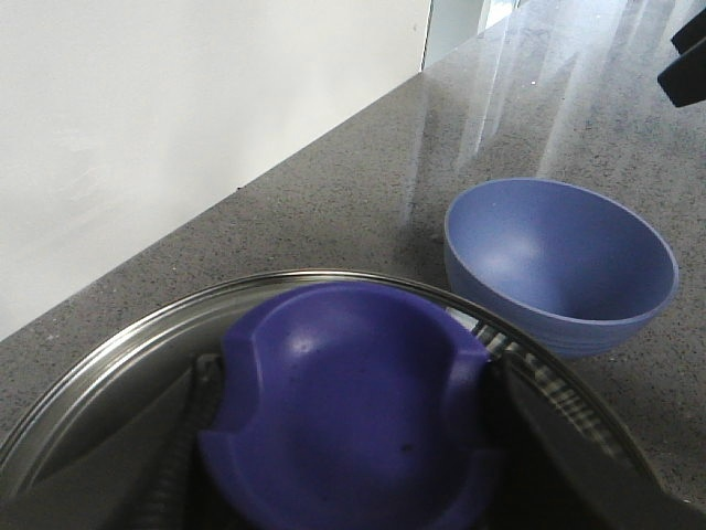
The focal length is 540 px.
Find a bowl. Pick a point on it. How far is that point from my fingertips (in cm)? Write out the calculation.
Where the fingertips would meet: pixel (351, 397), depth ≈ 11.6 cm
Bowl: pixel (555, 256), depth ≈ 41.3 cm
Forward = object depth - fingertip depth = 41.3 - 11.6 = 29.7 cm
Right of the fingertips ≈ 15.3 cm
Down from the fingertips ≈ -2.3 cm
Distance = sqrt(forward^2 + right^2 + down^2) = sqrt(29.7^2 + 15.3^2 + (-2.3)^2) = 33.5 cm
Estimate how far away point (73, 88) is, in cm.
32.3
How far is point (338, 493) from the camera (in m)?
0.102
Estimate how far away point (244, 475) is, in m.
0.095
